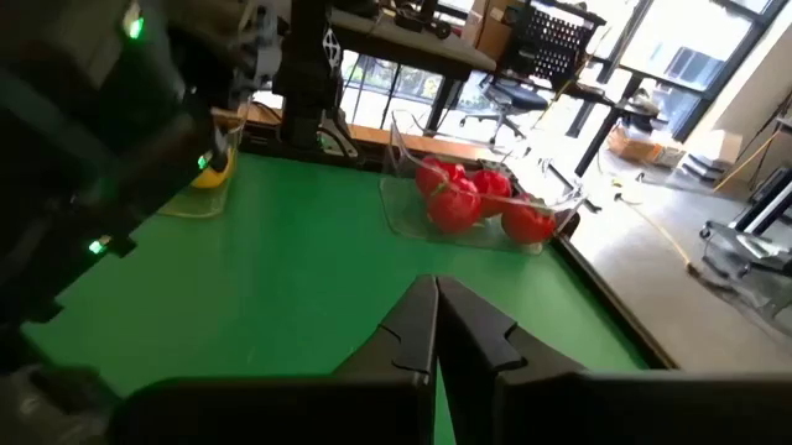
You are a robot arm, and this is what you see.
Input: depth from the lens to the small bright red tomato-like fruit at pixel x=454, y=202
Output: 19.4in.
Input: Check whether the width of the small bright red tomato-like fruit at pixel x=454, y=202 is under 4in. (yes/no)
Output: Yes.
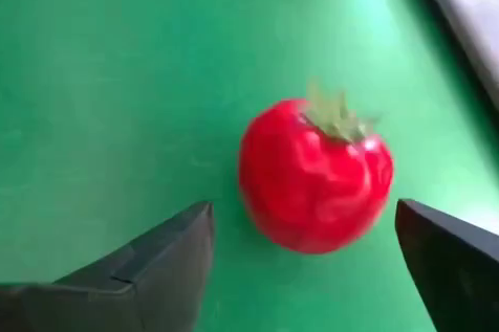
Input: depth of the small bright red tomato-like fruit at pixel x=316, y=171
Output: 4.8in.
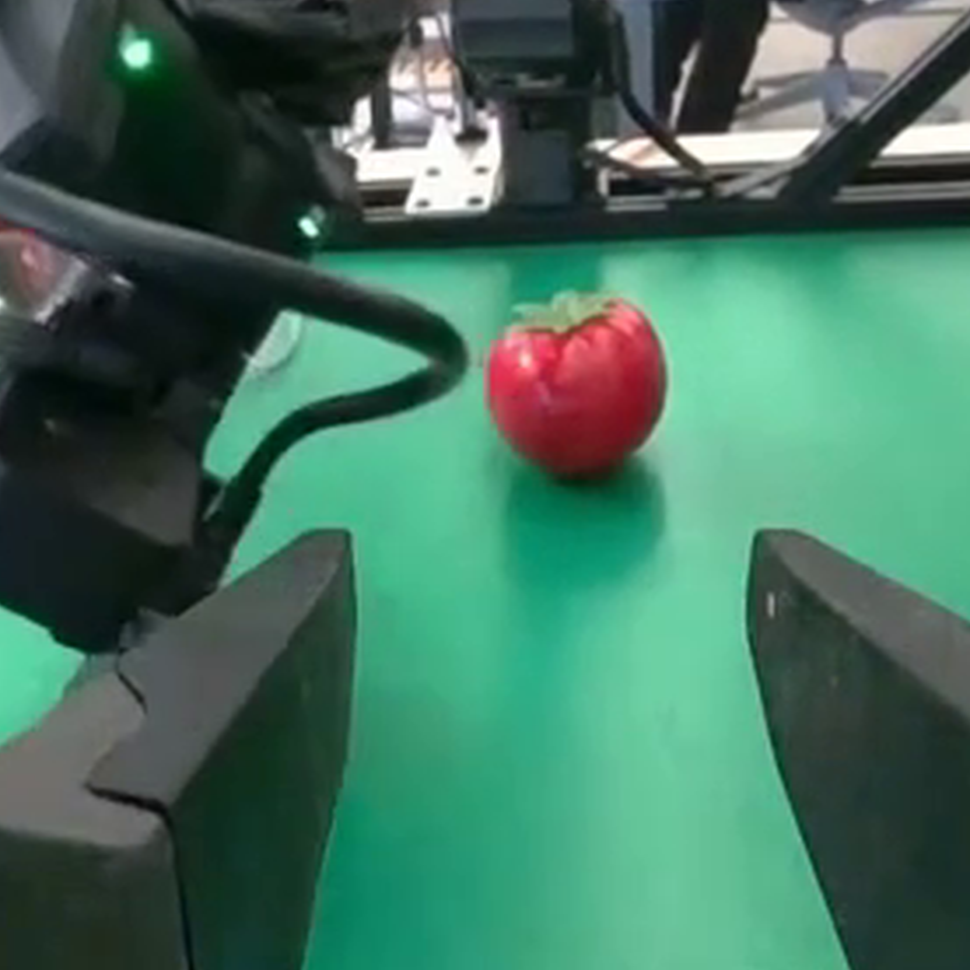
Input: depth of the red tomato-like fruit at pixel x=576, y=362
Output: 16.2in.
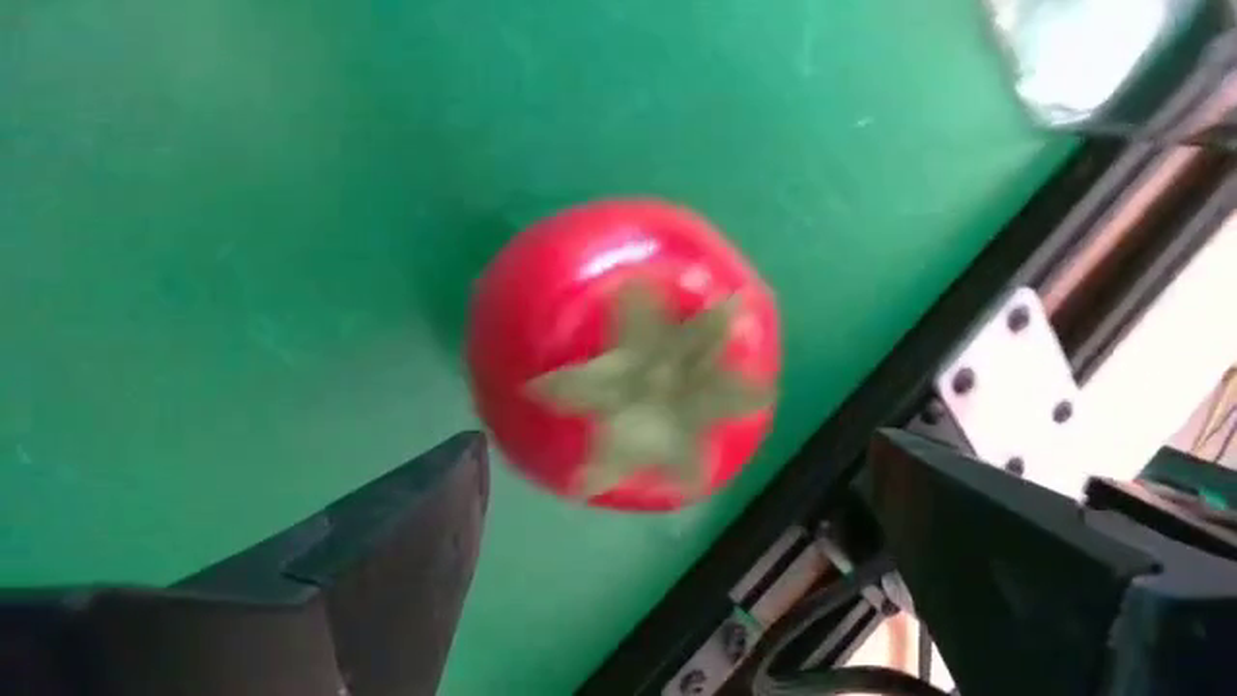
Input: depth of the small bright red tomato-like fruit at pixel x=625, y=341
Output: 4.7in.
